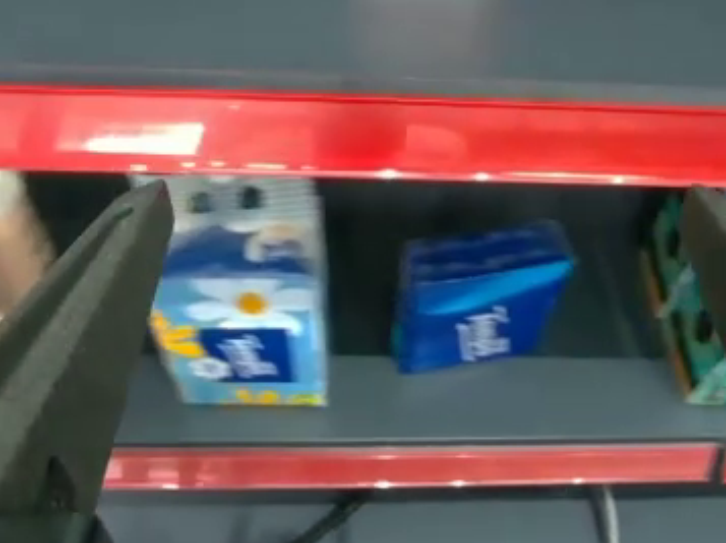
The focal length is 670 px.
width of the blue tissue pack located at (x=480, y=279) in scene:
146 mm.
